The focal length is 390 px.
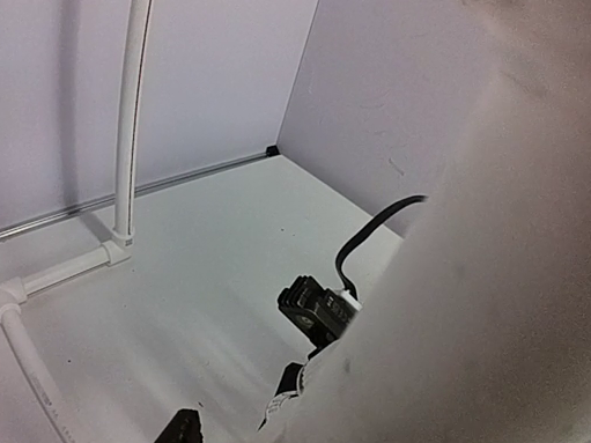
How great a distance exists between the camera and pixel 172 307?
481 millimetres

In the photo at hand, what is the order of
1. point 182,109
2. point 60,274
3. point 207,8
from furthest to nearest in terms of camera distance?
point 182,109
point 207,8
point 60,274

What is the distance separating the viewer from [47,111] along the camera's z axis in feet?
1.579

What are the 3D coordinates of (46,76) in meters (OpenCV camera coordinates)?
(-0.346, -0.202, 0.449)

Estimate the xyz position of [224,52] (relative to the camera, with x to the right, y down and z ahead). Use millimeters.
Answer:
(-128, -312, 674)

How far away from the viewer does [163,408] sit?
1.221ft

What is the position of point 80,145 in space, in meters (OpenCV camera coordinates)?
(-0.346, -0.122, 0.562)

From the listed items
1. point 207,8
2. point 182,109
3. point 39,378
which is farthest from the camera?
point 182,109

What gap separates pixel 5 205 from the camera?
1.647ft

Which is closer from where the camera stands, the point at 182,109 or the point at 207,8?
the point at 207,8

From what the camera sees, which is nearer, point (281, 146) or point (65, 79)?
point (65, 79)

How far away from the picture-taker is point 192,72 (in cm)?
64.7

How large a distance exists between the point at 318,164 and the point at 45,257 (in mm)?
627

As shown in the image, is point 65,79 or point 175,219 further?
point 175,219

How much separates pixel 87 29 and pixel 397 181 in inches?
25.16

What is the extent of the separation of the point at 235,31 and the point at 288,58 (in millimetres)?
180

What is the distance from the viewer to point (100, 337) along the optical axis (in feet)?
1.358

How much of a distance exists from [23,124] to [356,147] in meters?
0.643

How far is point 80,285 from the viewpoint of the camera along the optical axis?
460 mm

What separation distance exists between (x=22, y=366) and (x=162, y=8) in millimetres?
537

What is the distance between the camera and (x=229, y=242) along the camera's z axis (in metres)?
0.605

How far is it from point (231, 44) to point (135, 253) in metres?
0.417

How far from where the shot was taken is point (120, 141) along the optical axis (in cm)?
44.9
